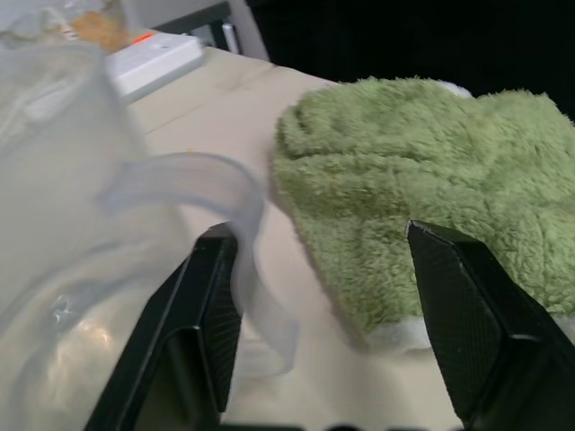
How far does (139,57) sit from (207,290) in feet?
1.324

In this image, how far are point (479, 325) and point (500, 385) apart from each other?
10 mm

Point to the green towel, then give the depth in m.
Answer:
(422,198), 0.130 m

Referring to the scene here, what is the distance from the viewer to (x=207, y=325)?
0.206 feet

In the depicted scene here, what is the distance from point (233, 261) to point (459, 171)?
3.71 inches

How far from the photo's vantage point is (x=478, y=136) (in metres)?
0.146

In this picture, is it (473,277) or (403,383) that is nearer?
(473,277)

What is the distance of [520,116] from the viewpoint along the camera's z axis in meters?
0.154

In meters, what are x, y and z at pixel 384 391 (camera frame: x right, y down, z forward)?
(0.033, 0.058, 0.115)

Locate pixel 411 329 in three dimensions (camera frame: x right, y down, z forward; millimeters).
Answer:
(41, 37, 114)

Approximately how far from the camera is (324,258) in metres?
0.152

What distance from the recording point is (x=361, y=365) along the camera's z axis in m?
0.123

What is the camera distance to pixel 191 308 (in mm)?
63

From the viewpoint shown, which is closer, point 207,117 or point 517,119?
point 517,119

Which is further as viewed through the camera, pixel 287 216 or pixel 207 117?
pixel 207 117

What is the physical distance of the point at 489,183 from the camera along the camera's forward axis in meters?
0.125

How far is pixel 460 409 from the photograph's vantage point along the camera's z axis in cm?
7.1

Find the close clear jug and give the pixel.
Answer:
(82, 225)

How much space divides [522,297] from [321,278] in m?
0.093
